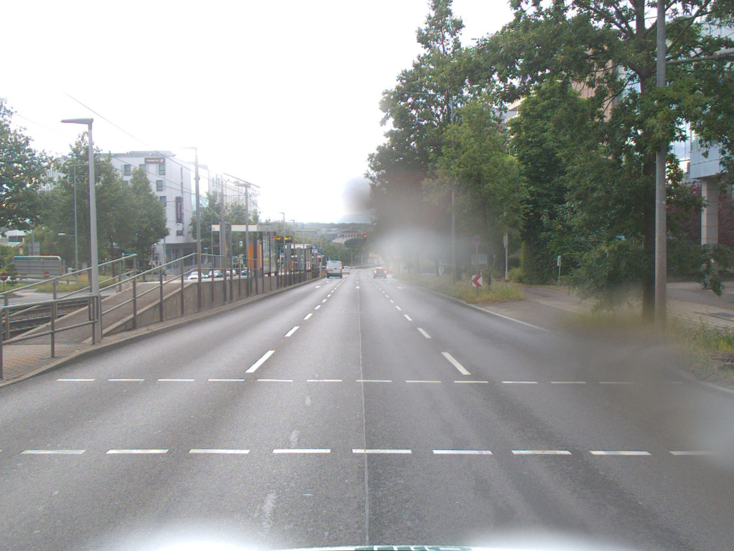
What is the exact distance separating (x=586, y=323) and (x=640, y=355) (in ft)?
21.5

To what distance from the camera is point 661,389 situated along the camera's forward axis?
9960mm

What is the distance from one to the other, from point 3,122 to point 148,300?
38156 mm

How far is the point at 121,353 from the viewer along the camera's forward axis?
1352 cm

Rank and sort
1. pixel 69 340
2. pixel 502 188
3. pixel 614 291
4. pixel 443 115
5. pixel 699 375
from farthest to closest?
1. pixel 443 115
2. pixel 502 188
3. pixel 614 291
4. pixel 69 340
5. pixel 699 375

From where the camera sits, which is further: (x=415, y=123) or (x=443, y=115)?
(x=415, y=123)

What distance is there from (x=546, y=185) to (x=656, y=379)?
39.0m

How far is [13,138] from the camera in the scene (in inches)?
2056

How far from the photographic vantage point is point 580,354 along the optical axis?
45.8 feet

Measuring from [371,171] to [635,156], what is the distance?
98.1 feet

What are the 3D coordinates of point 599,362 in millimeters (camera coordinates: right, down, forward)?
(4024, 1431, 12794)

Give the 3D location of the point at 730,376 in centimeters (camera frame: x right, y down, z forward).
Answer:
(523, 139, 1061)

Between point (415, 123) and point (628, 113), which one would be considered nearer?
point (628, 113)

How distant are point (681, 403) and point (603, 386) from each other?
1312mm

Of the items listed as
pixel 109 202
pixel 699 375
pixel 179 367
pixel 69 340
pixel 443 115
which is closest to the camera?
pixel 699 375

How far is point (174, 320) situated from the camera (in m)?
20.4

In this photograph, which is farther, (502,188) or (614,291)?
(502,188)

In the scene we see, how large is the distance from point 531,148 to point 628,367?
38.3m

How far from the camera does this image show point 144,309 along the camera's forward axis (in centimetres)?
1857

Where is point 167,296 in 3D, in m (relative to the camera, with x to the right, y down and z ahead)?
(-5.64, 0.56, 20.99)

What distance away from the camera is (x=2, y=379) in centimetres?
1021

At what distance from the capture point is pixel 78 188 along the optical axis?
73.7 meters

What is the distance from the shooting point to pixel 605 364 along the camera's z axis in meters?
12.5
